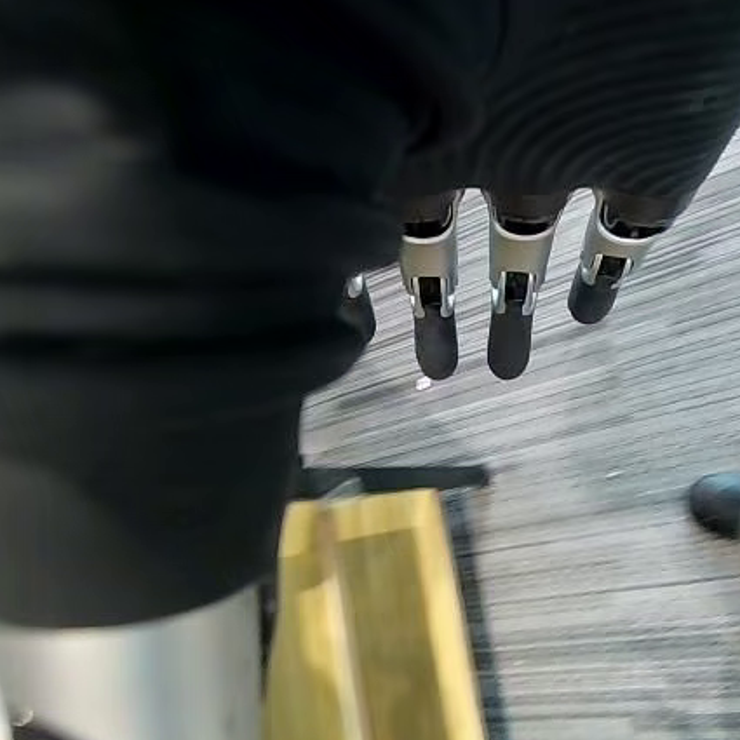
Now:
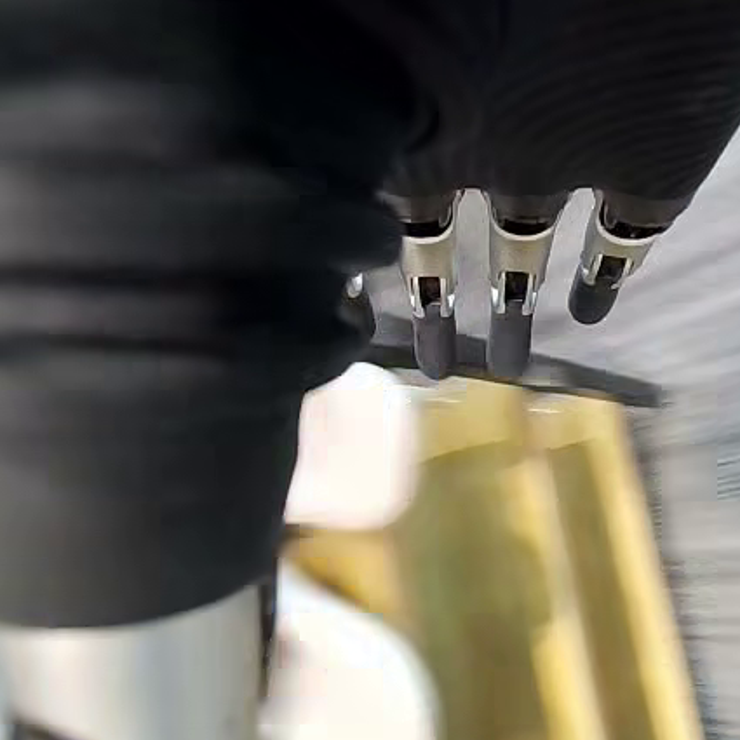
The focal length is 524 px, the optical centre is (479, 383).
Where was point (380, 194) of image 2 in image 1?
on the gripper
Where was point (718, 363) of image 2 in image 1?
[534, 443]
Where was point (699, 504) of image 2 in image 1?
[510, 583]
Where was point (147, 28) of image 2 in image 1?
on the gripper
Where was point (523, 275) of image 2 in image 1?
on the gripper
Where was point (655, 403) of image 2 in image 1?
[474, 479]
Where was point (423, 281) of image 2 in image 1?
on the gripper
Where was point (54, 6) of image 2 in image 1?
on the gripper
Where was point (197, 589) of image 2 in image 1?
on the gripper
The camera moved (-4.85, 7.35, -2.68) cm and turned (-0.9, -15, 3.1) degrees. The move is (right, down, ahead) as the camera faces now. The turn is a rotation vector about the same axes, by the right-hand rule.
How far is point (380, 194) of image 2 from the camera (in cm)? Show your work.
Same point in image 1: it moves with the camera, so can't triangulate
Estimated depth ≈ 5.5 cm
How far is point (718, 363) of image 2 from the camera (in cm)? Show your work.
Same point in image 1: (534, 443)
Lens distortion: small
Corrected for the turn = (534, 443) rotated by (0.9, 15, -3.1) degrees = (683, 431)
Shift in y = 431 − 363 = 68 px
Pixels from centre = 431 − 383 = 48 px
Depth = (focal length × move down − pixels from centre × move ahead) / shift = (524 × 7.35 − 48 × (-2.68)) / 68 = (3851.4 − (-128.64)) / 68 = 3980.04 / 68 = 58.5 cm
